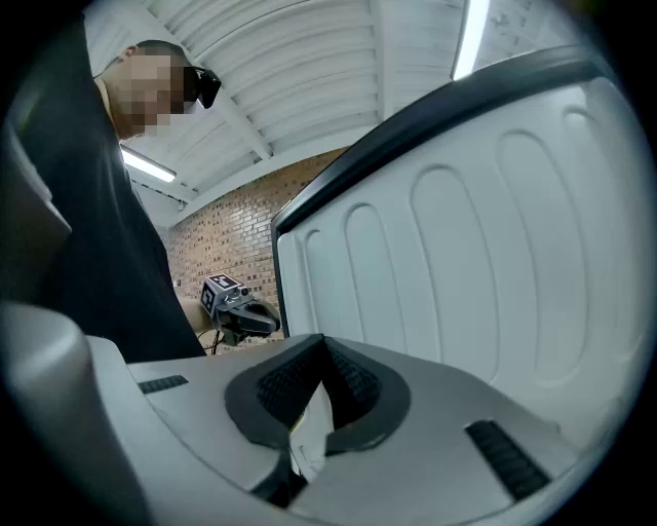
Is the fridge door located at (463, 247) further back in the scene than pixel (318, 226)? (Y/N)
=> N.
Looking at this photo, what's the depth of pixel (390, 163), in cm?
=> 10.4 cm, roughly.
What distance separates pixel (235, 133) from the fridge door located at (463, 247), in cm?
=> My estimate is 233.3 cm.
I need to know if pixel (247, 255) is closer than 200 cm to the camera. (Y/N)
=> Y.
